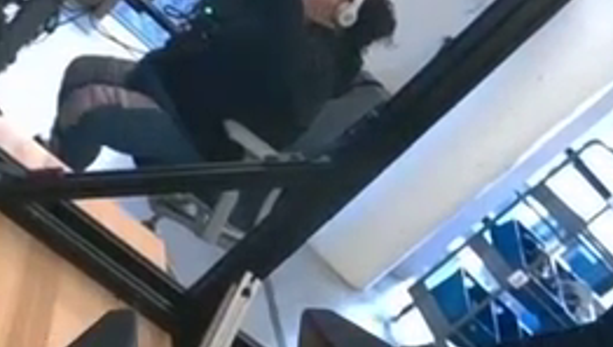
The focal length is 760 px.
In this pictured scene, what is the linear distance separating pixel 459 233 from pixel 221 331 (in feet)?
14.790

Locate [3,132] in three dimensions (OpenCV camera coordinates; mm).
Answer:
(-312, -43, 743)

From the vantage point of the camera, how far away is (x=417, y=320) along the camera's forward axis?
5.130 m

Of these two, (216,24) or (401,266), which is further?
(401,266)

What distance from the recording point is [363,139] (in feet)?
2.321

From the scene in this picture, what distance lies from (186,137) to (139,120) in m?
0.147

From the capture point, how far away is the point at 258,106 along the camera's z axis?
212.8 cm

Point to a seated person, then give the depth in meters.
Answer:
[225,50], 2.082 meters

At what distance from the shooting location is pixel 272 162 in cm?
70.5

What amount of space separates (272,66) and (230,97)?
0.146 m

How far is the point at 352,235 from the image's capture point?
4.833m

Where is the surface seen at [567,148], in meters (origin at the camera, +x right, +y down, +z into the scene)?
(1.539, -0.143, 4.961)

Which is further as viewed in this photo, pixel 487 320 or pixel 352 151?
pixel 487 320

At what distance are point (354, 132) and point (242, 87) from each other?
4.709 ft

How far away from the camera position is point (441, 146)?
4764 millimetres

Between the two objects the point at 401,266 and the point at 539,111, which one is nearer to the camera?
the point at 539,111

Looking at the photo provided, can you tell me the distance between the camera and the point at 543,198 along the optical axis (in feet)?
16.945

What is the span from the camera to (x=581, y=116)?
191.14 inches
